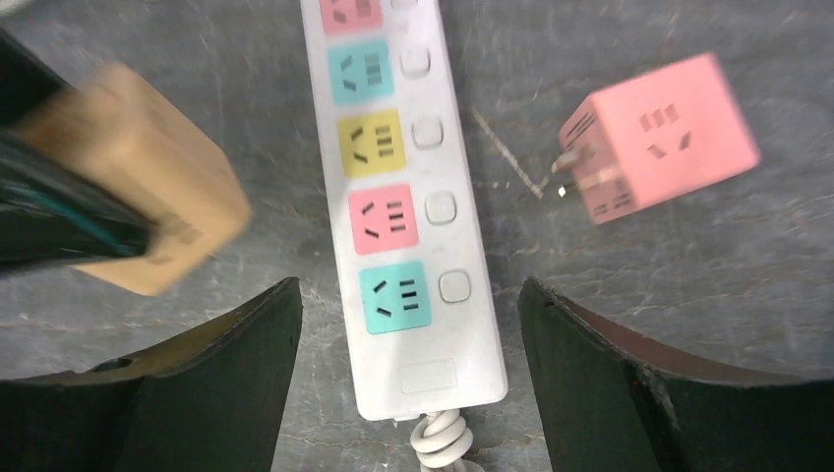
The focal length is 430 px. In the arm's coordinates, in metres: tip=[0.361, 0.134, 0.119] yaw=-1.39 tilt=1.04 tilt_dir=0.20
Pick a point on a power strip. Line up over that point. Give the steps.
Power strip: at (424, 343)
Going straight down, the gripper lands at: (418, 290)
Gap right in the image ~ 0.003 m
Gap up in the image ~ -0.027 m
Image right, in the arm's axes = (cos(yaw), sin(yaw)) = (cos(-1.39), sin(-1.39)) = (0.180, -0.984)
Image up, in the arm's axes = (-sin(yaw), cos(yaw)) = (0.984, 0.180)
Move = gap right * image right + gap up * image up = 0.003 * (0.180, -0.984) + (-0.027) * (0.984, 0.180) = (-0.026, -0.008) m
New position = tip + move = (0.361, 0.134) + (-0.026, -0.008) = (0.335, 0.126) m
Length of the move = sqrt((-0.026)**2 + (-0.008)**2) = 0.027 m
Lined up already (within 0.02 m)? 0.027 >= 0.02, so no
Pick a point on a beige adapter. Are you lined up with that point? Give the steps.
Beige adapter: at (108, 128)
Going straight down, the gripper lands at: (418, 290)
Gap right in the image ~ -0.093 m
Gap up in the image ~ 0.047 m
Image right, in the arm's axes = (cos(yaw), sin(yaw)) = (cos(-1.39), sin(-1.39)) = (0.180, -0.984)
Image up, in the arm's axes = (-sin(yaw), cos(yaw)) = (0.984, 0.180)
Move = gap right * image right + gap up * image up = -0.093 * (0.180, -0.984) + 0.047 * (0.984, 0.180) = (0.030, 0.100) m
New position = tip + move = (0.361, 0.134) + (0.030, 0.100) = (0.391, 0.234) m
Length of the move = sqrt(0.030**2 + 0.100**2) = 0.104 m
Lined up (within 0.02 m)? 0.104 >= 0.02, so no
